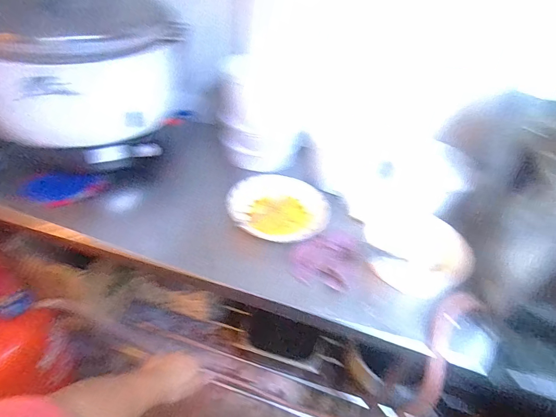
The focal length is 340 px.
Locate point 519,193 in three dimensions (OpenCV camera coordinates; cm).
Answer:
(48.1, -3.1, 67.8)

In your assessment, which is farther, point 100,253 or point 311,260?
point 100,253

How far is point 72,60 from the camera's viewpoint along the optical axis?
69.2 centimetres

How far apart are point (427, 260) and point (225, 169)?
693mm

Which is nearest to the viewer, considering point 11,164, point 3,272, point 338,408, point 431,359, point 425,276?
point 431,359

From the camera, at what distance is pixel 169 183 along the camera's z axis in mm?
1067

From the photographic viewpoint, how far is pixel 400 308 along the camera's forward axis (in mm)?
687

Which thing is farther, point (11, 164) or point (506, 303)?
point (11, 164)

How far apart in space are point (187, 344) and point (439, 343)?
951mm

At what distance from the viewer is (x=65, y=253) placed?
40.32 inches

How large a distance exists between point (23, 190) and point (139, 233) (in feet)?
1.045

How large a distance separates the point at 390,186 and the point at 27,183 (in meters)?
0.935

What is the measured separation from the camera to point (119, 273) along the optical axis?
113.6 cm

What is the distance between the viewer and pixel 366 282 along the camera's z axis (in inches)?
28.61

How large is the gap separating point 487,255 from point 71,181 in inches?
39.26

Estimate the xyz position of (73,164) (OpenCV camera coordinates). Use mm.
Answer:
(-510, -109, 856)

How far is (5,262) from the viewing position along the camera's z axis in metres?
0.959

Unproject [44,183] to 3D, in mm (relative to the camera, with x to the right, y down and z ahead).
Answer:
(-581, -62, 852)

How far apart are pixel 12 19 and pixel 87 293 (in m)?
0.883

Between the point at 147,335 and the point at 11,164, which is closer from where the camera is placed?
the point at 11,164

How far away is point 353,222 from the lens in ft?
2.578

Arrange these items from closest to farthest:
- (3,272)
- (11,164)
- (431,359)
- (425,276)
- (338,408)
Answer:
(431,359) → (425,276) → (11,164) → (3,272) → (338,408)

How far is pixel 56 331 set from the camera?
983mm
